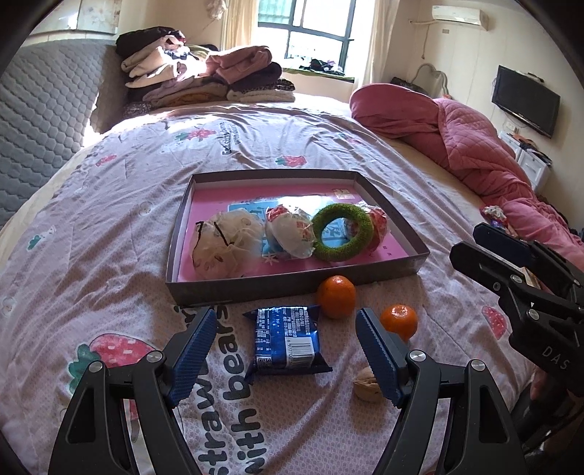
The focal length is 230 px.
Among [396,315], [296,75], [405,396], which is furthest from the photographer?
[296,75]

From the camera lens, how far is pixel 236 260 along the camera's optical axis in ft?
0.703

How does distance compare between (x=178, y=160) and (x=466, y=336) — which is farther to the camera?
(x=178, y=160)

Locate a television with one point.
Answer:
(526, 101)

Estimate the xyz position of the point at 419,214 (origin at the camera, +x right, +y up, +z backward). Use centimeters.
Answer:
(23.8, 6.6, -35.6)

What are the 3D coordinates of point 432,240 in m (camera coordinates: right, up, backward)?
(0.233, 0.016, -0.311)

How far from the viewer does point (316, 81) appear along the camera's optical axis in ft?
7.430

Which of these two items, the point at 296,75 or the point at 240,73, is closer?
the point at 240,73

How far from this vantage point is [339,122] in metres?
0.718

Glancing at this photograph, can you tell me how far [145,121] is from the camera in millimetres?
632

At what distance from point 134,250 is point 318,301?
230 mm

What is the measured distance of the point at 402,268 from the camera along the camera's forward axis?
0.246 m

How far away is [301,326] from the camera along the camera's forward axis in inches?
6.92

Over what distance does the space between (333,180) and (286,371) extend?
1.114ft

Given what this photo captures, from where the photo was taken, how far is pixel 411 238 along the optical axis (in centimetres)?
27.9

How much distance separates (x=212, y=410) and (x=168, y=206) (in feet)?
0.946

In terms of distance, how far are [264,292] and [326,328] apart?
0.068 m

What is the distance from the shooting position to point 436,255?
29.2cm
